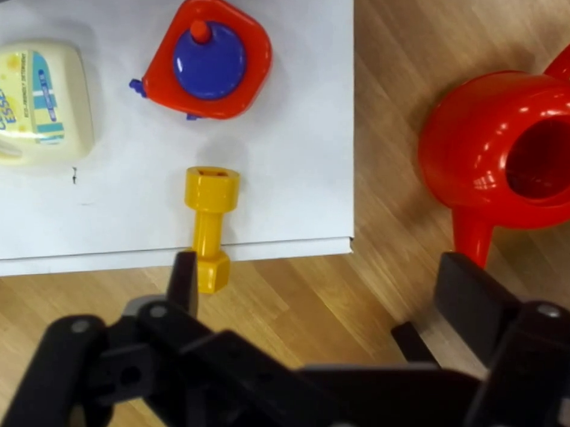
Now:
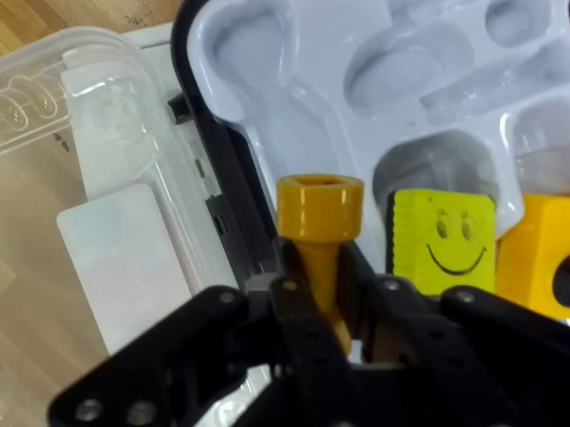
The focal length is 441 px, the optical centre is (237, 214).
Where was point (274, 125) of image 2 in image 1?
out of view
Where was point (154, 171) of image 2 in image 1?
out of view
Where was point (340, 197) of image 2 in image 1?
moved
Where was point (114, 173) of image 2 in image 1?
out of view
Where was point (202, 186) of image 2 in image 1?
out of view
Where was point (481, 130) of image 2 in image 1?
out of view
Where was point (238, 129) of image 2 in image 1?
out of view
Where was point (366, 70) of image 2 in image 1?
out of view
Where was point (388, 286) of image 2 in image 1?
on the gripper
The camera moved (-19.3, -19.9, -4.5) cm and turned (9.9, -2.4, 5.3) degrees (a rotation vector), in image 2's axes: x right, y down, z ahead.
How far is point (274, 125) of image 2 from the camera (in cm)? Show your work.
In image 1: out of view, so can't triangulate
Estimated depth ~ 23.5 cm
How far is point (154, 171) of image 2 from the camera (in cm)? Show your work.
In image 1: out of view, so can't triangulate
Estimated depth ~ 27.4 cm
